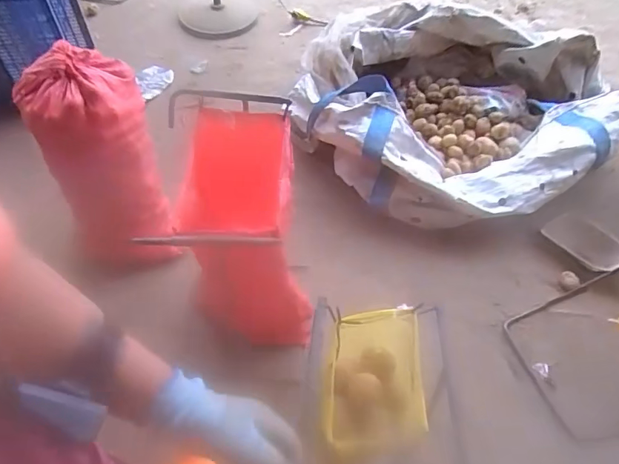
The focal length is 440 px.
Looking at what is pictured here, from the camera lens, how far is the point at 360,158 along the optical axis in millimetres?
1539

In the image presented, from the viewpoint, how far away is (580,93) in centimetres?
181.9

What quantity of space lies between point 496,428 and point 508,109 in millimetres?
1172

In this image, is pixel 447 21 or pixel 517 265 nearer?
pixel 517 265

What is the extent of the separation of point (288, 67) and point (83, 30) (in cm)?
95.2

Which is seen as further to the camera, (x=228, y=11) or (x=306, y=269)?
(x=228, y=11)

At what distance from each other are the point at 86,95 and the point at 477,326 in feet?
4.24

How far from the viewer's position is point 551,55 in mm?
1747

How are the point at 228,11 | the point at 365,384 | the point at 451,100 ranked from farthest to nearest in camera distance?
1. the point at 228,11
2. the point at 451,100
3. the point at 365,384

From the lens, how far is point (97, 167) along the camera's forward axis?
1164mm

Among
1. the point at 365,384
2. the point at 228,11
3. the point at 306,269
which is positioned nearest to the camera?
the point at 365,384

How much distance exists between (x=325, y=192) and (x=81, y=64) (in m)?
0.88

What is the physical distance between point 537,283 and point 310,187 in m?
0.80

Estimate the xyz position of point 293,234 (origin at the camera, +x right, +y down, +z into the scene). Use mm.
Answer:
(-61, 9, 1646)

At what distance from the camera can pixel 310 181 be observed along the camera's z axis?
63.90 inches

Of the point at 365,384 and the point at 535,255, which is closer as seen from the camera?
the point at 365,384

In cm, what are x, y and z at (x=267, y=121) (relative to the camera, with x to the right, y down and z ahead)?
(-8.2, -20.9, 83.6)

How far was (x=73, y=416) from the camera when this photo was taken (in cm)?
33.3

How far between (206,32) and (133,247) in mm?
1318

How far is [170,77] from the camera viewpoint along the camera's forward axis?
6.480 ft

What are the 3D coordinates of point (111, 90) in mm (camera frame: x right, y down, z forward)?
(-484, -345, 1049)

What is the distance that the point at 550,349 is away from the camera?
1.34m

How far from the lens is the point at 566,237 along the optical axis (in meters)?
1.48
